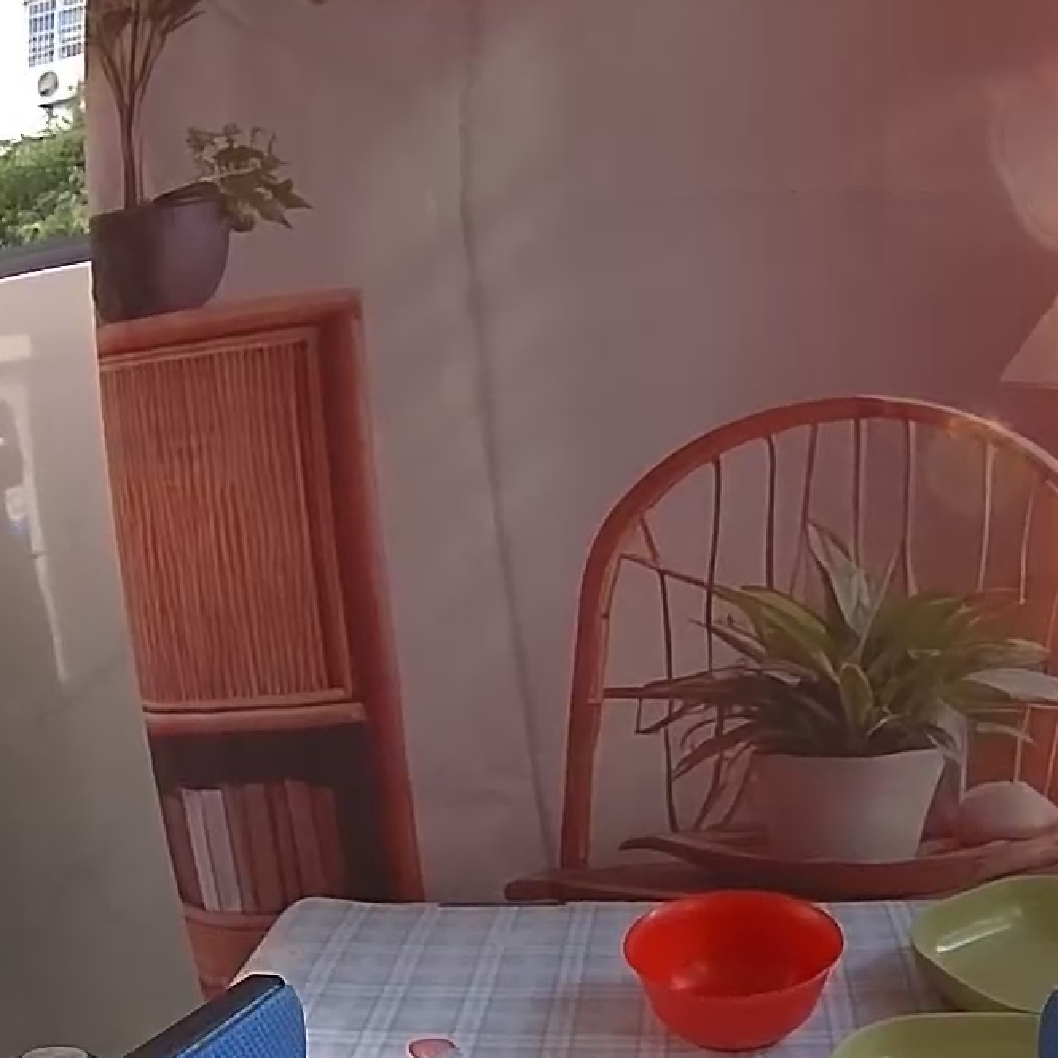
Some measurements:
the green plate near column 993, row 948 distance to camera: 69.2 centimetres
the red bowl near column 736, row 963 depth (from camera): 67.6 centimetres
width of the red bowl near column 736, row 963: 10.8 centimetres
